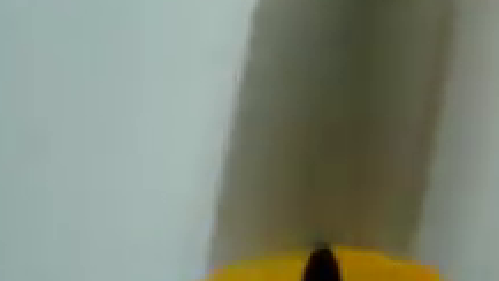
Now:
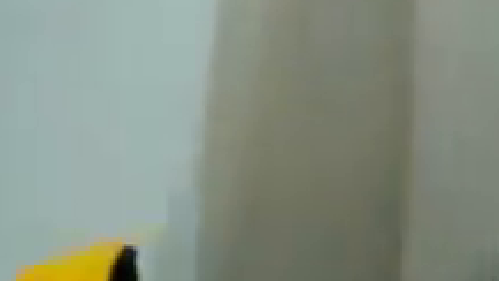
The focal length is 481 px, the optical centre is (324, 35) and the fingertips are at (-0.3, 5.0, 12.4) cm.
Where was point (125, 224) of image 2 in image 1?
[140, 218]
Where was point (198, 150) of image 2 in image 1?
[224, 148]
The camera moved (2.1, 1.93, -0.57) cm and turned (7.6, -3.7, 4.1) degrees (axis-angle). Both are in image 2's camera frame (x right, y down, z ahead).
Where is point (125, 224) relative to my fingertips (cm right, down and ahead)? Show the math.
Match in image 1: (140, 218)
Lens distortion: noticeable, but triangulation still works here
With the camera's turn undone = (140, 218) rotated by (-7.6, 3.7, -4.1) degrees = (181, 303)
Disparity in y = 303 - 224 = 79 px
Pixels from centre = 303 - 35 = 268 px
Depth = (focal length × move down - pixels from centre × move ahead) / disparity = (481 × 1.93 - 268 × (-0.57)) / 79 = (928.33 - (-152.76)) / 79 = 1081.09 / 79 = 13.7 cm
Right of the camera ≈ -6.4 cm
Down from the camera ≈ 6.1 cm
Offset = (right, down, depth) - fingertips = (-6.4, 6.1, 13.7) - (-0.3, 5.0, 12.4) = (-6.1, 1.1, 1.3) cm
Would closing now pinch that exact spot? no
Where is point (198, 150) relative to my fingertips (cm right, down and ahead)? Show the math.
Match in image 1: (224, 148)
Lens distortion: small
With the camera's turn undone = (224, 148) rotated by (-7.6, 3.7, -4.1) degrees = (263, 222)
Disparity in y = 222 - 150 = 72 px
Pixels from centre = 222 - 35 = 187 px
Depth = (focal length × move down - pixels from centre × move ahead) / disparity = (481 × 1.93 - 187 × (-0.57)) / 72 = (928.33 - (-106.59)) / 72 = 1034.92 / 72 = 14.4 cm
Right of the camera ≈ -3.9 cm
Down from the camera ≈ 3.6 cm
Offset = (right, down, depth) - fingertips = (-3.9, 3.6, 14.4) - (-0.3, 5.0, 12.4) = (-3.6, -1.4, 2.0) cm
Would closing now pinch that exact spot? no
